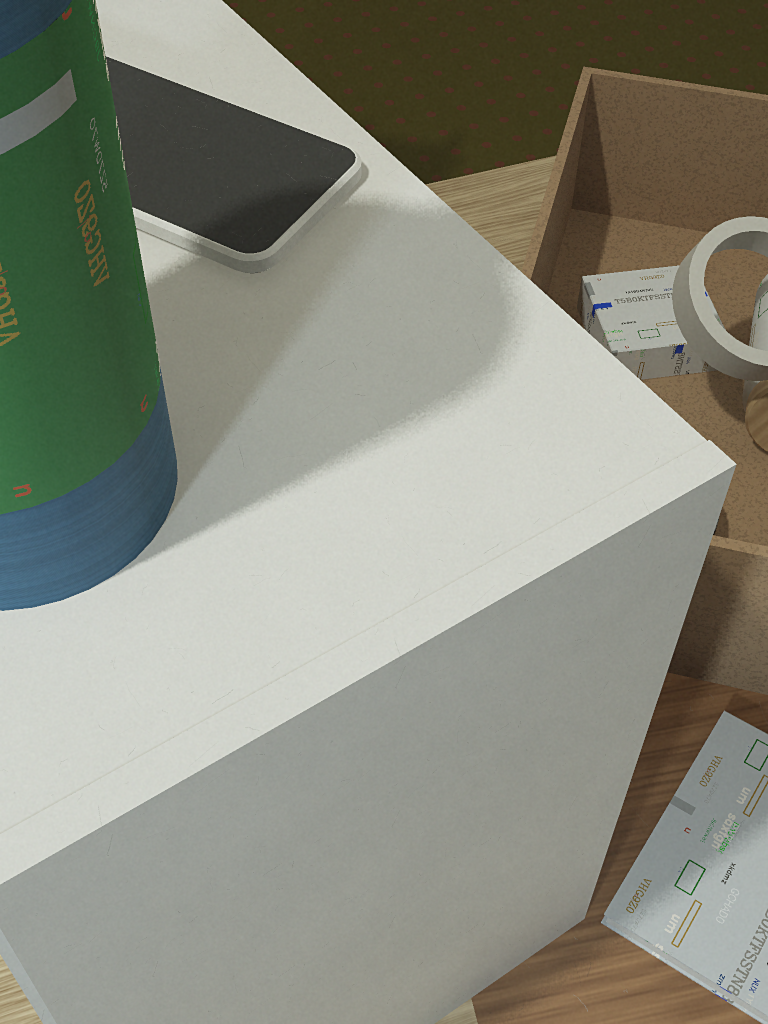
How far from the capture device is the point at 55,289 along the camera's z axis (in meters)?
0.278

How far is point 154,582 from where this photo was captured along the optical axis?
0.354 meters

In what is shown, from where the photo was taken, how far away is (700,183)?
37.48 inches

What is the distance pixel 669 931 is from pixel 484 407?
0.356 meters

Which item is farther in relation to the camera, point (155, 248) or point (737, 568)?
point (737, 568)

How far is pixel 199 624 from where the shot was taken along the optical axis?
345 millimetres

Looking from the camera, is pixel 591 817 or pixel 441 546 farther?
pixel 591 817

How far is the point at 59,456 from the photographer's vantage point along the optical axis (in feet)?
1.021

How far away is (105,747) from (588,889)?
1.181 feet

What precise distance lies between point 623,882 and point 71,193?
0.495 metres

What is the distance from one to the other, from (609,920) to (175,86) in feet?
1.442

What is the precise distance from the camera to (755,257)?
96.5 centimetres

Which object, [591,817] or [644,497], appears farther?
[591,817]

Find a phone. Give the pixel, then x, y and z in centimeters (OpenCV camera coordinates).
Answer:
(222,171), at (-5.6, -11.8, 45.3)

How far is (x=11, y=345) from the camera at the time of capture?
0.280 metres

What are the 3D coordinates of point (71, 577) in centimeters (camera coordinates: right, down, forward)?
(-8.3, 1.7, 34.5)

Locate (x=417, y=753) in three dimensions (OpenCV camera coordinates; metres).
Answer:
(0.010, 0.072, 0.389)

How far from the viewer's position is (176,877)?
351 mm
